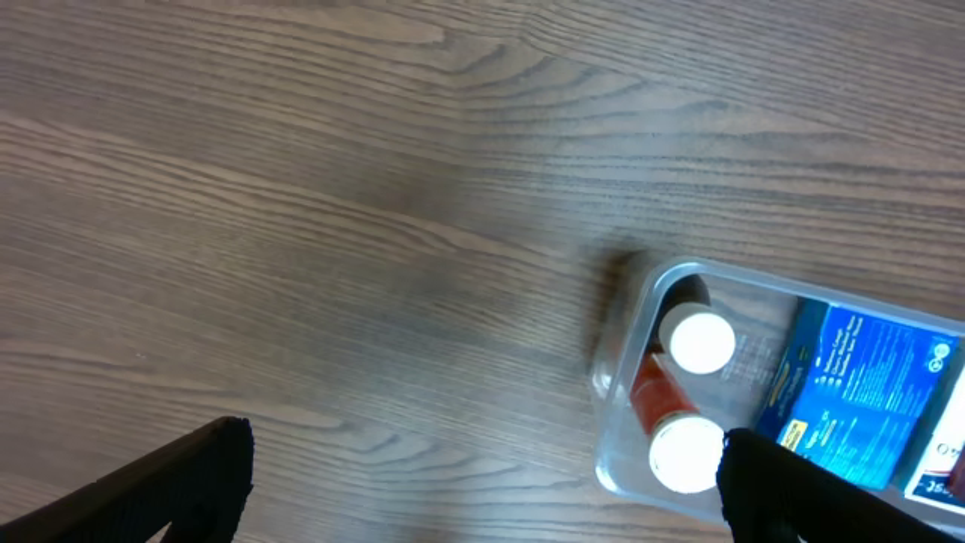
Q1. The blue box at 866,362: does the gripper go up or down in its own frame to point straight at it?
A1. Down

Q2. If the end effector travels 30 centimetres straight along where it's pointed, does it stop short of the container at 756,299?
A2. No

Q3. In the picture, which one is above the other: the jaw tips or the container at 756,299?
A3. The container at 756,299

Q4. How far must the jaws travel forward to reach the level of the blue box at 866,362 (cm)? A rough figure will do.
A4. ~18 centimetres

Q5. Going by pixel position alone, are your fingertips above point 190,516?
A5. Yes

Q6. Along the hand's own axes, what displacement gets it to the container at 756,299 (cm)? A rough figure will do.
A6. 18 centimetres to the right, 9 centimetres down and 22 centimetres forward

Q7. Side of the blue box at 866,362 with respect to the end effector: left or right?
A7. Right

